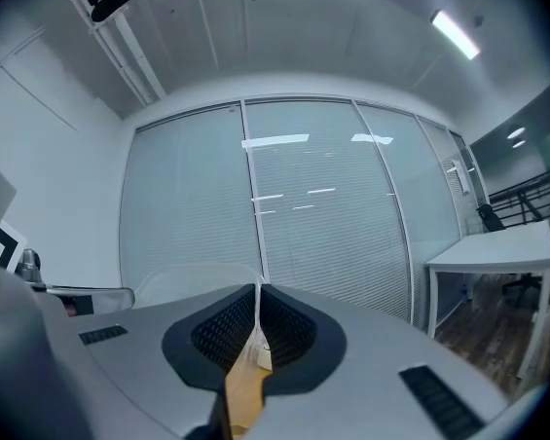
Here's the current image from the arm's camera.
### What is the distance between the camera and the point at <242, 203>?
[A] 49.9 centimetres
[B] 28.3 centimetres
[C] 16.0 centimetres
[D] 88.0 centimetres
D

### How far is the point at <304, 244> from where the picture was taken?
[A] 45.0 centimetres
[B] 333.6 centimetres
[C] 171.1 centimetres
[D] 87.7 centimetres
D

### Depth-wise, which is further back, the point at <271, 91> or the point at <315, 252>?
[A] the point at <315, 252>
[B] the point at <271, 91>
B

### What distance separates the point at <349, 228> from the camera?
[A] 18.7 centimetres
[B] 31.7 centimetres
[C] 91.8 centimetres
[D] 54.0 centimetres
C

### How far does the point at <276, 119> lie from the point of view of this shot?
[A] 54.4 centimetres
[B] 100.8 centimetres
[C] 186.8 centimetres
B

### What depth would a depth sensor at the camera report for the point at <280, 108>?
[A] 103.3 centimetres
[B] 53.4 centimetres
A

